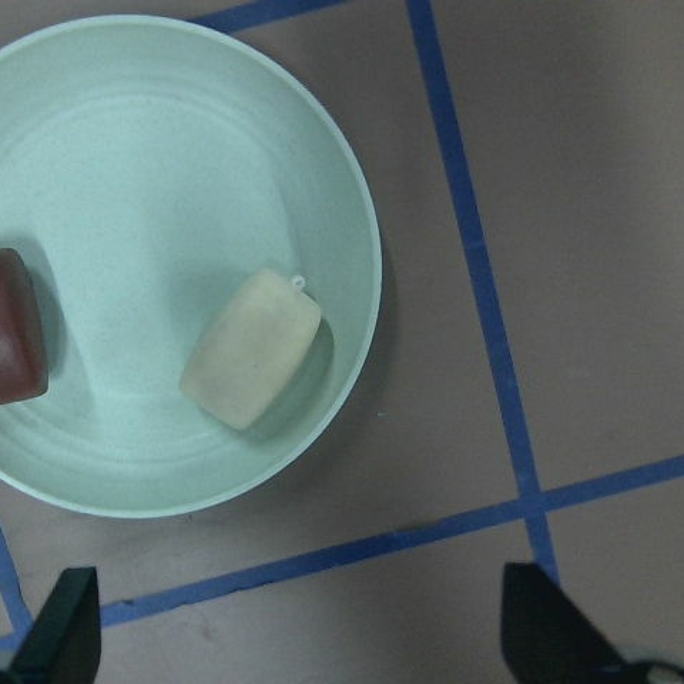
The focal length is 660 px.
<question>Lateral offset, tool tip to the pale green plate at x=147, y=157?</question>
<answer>left 5.3 cm</answer>
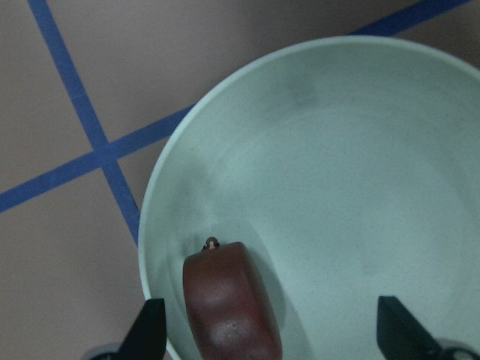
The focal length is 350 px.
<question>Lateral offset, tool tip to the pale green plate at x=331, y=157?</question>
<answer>right 3.3 cm</answer>
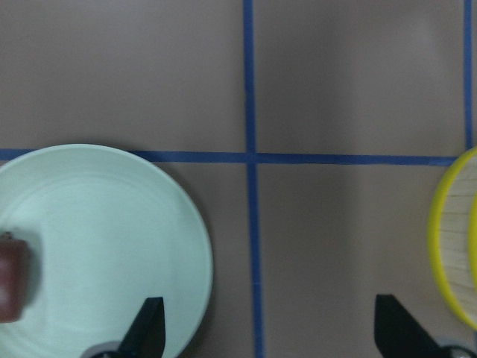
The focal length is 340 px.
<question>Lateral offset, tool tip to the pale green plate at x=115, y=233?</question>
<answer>left 12.1 cm</answer>
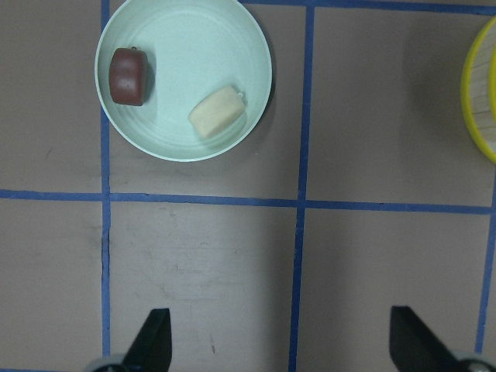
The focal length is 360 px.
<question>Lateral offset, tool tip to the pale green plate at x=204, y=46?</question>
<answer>left 6.6 cm</answer>
